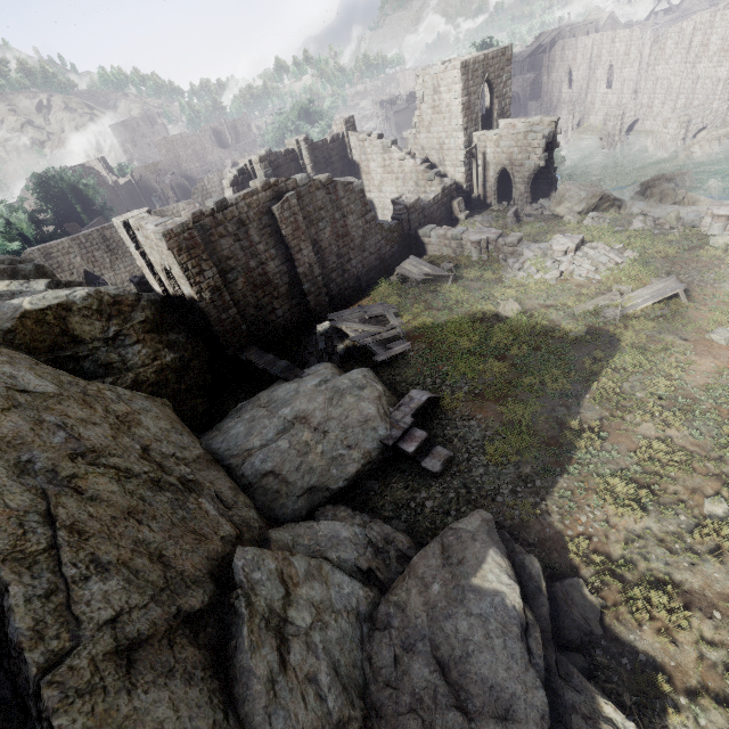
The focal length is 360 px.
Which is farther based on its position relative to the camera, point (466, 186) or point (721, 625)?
point (466, 186)

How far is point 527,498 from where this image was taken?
9516 millimetres

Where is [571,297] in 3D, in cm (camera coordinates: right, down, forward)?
(903, -291, 1592)

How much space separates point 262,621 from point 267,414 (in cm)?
739

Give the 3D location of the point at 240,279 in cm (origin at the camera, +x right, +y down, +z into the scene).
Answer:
(-570, -391, 1680)

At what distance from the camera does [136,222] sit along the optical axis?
625 inches

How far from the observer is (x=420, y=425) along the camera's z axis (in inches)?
493

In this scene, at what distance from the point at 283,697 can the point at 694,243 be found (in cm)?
2300

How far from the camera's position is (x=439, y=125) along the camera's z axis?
28891mm

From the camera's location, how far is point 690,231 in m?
18.0

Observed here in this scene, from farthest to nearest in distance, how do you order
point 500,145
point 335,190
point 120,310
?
1. point 500,145
2. point 335,190
3. point 120,310

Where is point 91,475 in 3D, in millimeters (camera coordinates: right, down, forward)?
(-5251, 2138, 7016)

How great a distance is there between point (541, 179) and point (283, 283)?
2385 cm

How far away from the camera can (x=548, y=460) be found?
10211 millimetres

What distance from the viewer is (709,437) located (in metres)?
9.52

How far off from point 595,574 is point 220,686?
7467 mm

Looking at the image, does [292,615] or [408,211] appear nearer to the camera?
[292,615]

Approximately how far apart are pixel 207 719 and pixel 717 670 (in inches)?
324

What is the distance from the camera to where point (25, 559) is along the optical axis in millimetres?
5102

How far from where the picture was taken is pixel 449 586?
23.2 feet

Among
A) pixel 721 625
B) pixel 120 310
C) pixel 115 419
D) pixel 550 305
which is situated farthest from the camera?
pixel 550 305

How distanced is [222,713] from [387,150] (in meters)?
31.1
